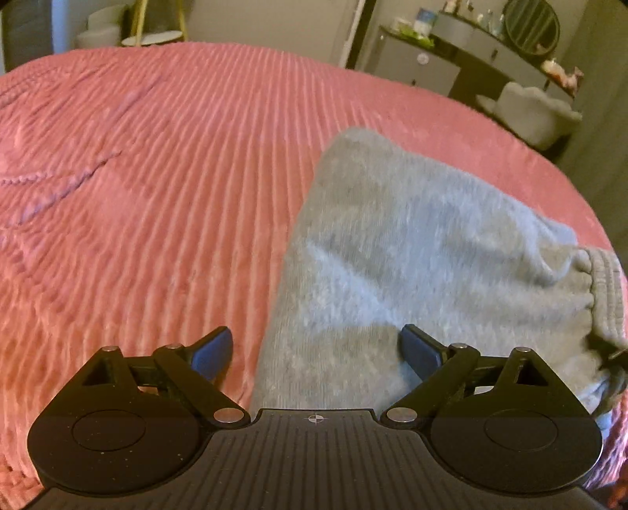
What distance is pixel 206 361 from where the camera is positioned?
0.109 m

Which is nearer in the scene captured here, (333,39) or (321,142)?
(321,142)

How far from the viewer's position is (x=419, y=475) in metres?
0.043

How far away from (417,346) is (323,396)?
0.048 metres

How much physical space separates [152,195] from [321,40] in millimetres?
1868

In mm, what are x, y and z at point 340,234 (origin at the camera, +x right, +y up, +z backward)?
(12, 16, -167)

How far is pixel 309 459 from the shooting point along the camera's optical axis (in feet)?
0.161

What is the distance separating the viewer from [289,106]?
0.322 m

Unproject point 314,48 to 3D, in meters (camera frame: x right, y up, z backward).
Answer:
(-0.033, 1.369, -1.524)

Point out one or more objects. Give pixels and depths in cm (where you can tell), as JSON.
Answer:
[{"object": "grey dresser", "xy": [451, 51], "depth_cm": 116.3}, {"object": "round side table", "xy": [153, 37], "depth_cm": 122.5}, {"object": "round mirror", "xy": [531, 26]}, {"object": "pale upholstered chair", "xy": [533, 110], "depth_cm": 103.2}, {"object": "pink ribbed bedspread", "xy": [156, 176], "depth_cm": 21.6}, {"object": "elastic waistband", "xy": [605, 290]}]

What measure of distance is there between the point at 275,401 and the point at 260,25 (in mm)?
2088

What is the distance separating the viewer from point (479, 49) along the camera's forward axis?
1.059m

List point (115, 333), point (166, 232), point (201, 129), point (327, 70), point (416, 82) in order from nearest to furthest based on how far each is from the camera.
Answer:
point (115, 333) < point (166, 232) < point (201, 129) < point (327, 70) < point (416, 82)

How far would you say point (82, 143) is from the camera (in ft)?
0.728

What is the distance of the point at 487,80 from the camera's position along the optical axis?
46.86 inches

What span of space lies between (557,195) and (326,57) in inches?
66.51

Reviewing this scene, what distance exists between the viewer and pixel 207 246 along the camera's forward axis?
0.188 meters

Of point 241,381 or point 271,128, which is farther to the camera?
point 271,128
